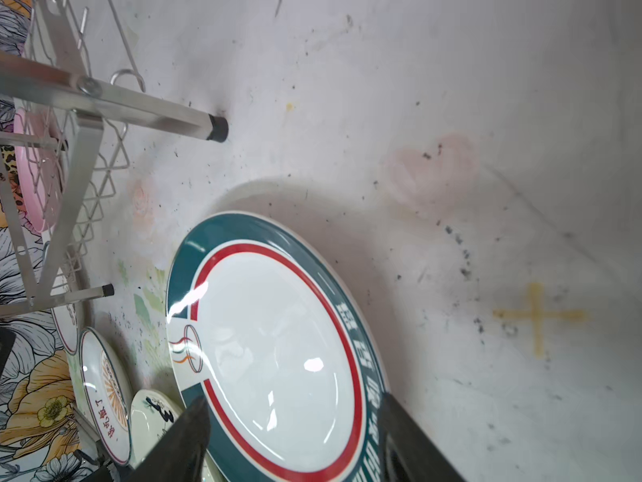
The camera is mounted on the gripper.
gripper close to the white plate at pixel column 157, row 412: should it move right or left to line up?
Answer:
left
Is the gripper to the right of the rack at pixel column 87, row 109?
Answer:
Yes.
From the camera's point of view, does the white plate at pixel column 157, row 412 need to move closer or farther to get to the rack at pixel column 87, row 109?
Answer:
closer
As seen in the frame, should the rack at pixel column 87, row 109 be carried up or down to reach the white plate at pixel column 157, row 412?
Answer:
down
